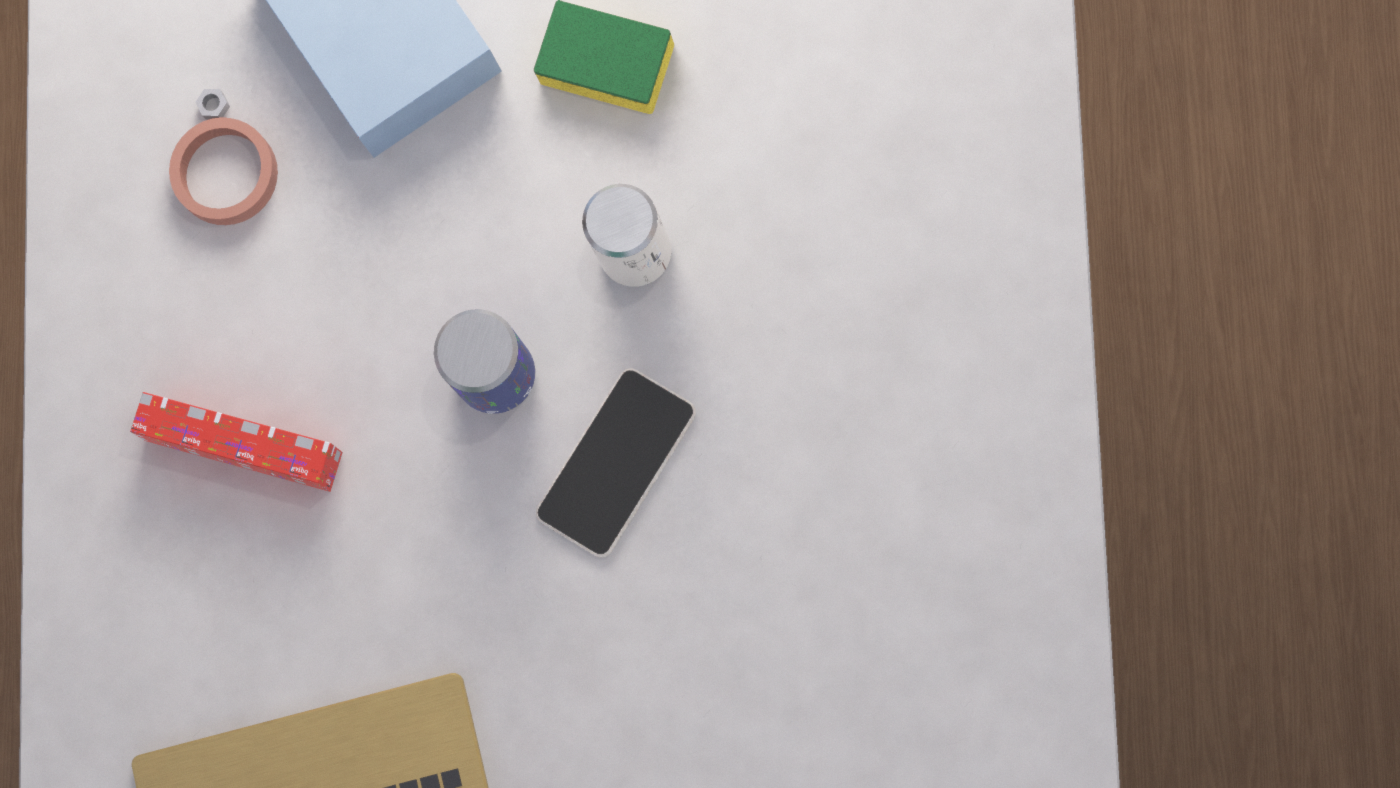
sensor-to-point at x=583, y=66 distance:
2.70 m
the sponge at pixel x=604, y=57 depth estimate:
2.70 m
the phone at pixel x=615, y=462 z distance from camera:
2.66 m
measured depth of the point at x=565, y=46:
2.70 m
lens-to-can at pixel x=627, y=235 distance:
2.58 m
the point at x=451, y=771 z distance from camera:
2.62 m
